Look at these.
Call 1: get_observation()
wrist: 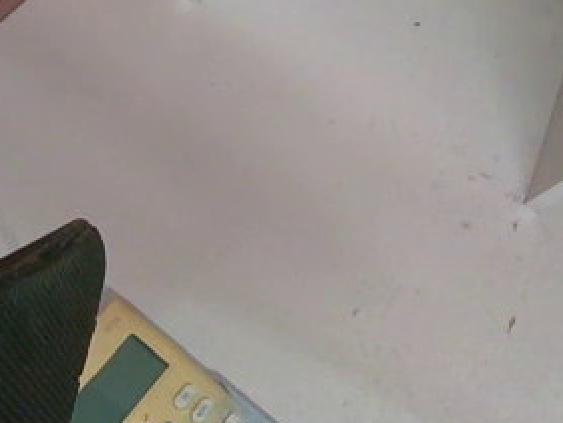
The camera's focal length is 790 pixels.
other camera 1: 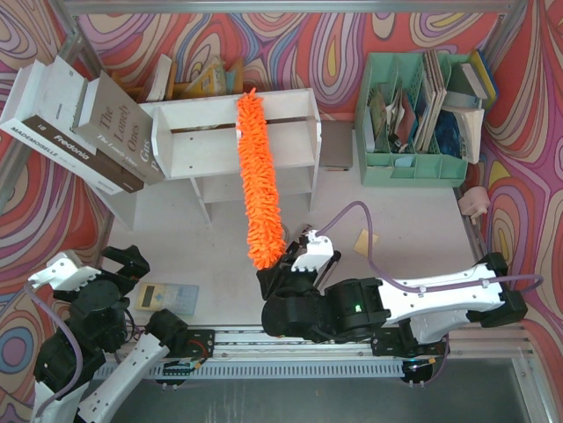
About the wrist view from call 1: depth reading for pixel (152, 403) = 14.4 inches
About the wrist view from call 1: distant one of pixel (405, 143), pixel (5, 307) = pixel (405, 143)
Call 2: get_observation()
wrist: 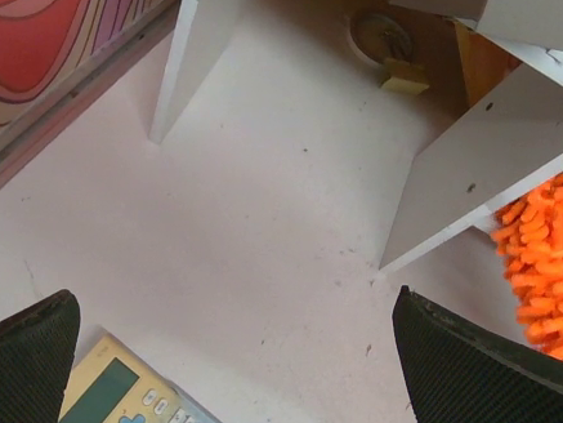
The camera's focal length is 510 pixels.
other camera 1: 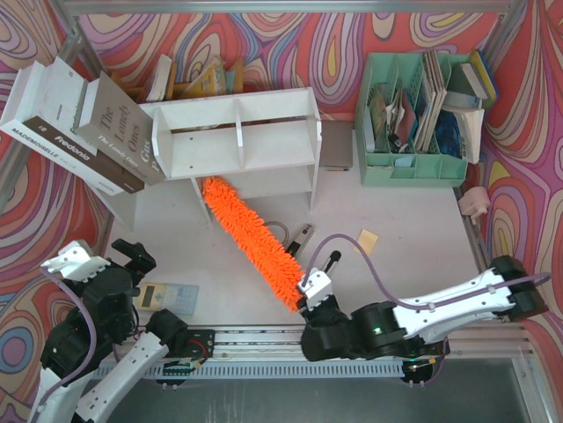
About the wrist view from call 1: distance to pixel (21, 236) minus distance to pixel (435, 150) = -3.5 inches
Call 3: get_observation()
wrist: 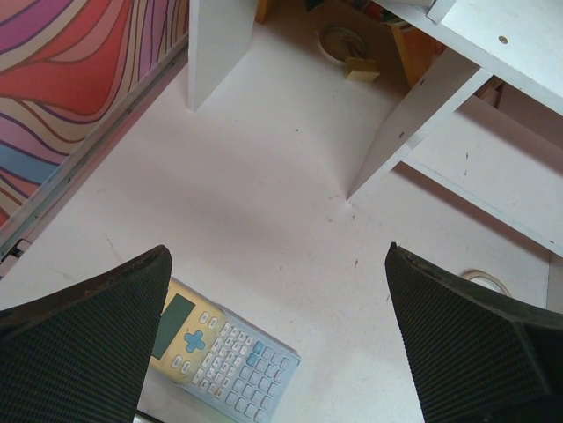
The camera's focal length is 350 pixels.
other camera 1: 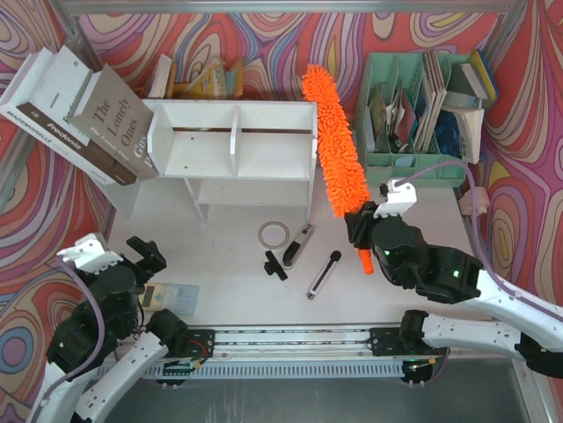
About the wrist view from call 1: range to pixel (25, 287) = 4.7 inches
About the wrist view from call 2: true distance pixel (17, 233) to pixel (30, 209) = 0.9 inches
